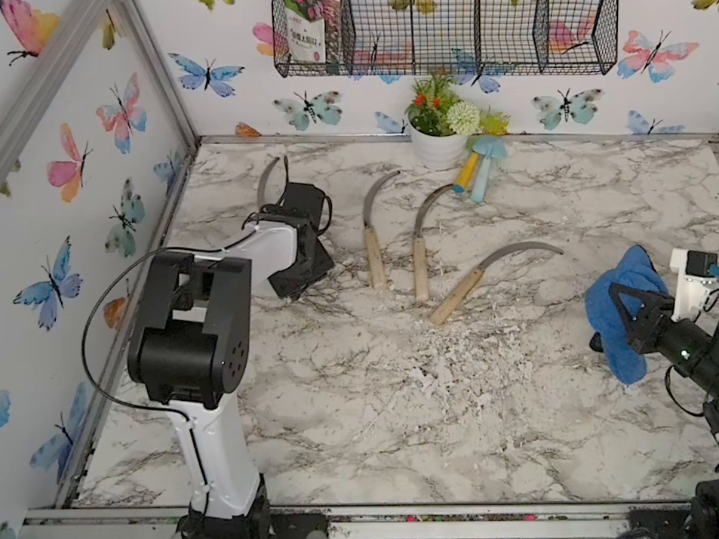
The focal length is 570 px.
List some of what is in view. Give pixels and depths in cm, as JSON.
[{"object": "yellow handled garden tool", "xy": [467, 170], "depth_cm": 115.4}, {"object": "white pot with plant", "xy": [442, 125], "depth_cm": 107.1}, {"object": "teal garden trowel", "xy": [490, 146], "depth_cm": 119.1}]
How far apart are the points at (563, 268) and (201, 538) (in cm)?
67.8
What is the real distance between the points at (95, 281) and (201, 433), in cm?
48.4
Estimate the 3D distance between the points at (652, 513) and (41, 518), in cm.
83.7
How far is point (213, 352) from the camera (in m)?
0.517
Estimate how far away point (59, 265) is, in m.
0.859
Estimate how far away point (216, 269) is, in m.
0.540
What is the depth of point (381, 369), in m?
0.907
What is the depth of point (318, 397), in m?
0.885
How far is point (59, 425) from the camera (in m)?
0.854
